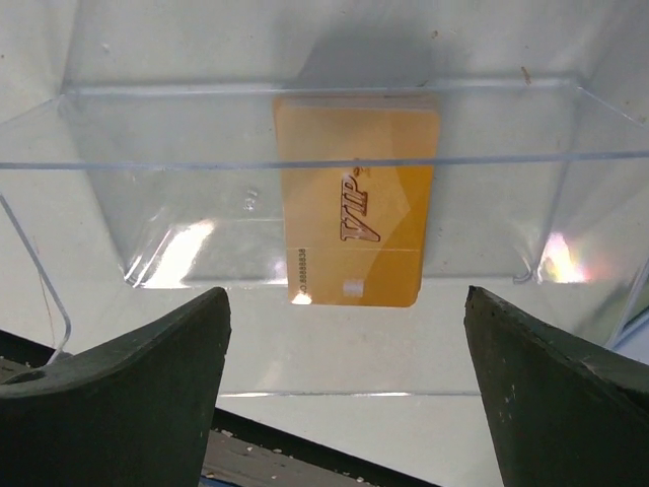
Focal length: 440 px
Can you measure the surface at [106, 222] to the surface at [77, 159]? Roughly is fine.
around 30 millimeters
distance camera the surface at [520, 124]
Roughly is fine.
around 159 millimeters
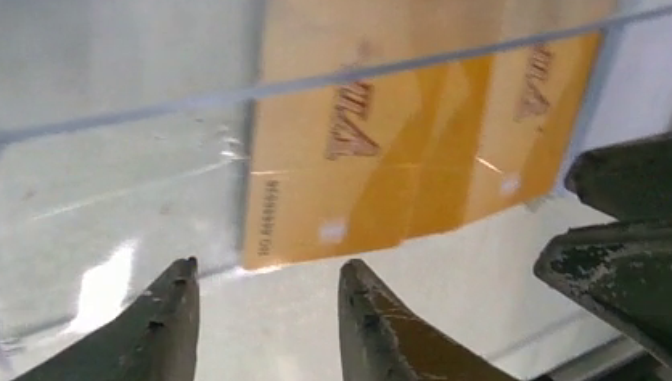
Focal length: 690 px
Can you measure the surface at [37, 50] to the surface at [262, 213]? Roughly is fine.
around 78 millimeters
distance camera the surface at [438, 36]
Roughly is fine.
around 203 millimeters
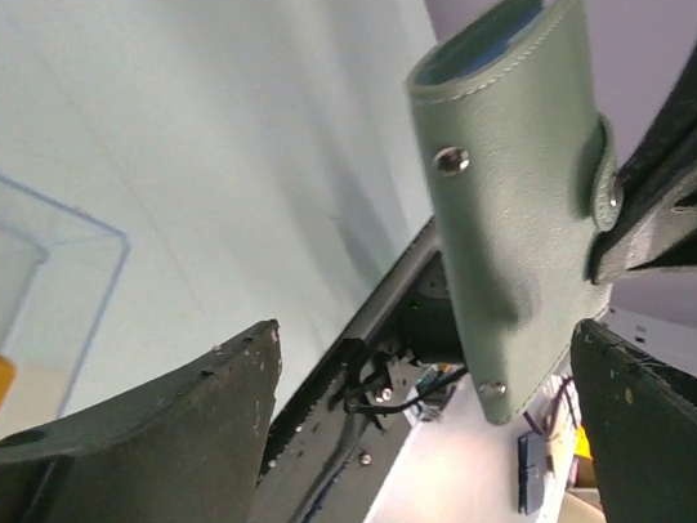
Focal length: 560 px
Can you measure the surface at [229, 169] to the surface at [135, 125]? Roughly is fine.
around 68 millimeters
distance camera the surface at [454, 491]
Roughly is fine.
around 599 millimeters
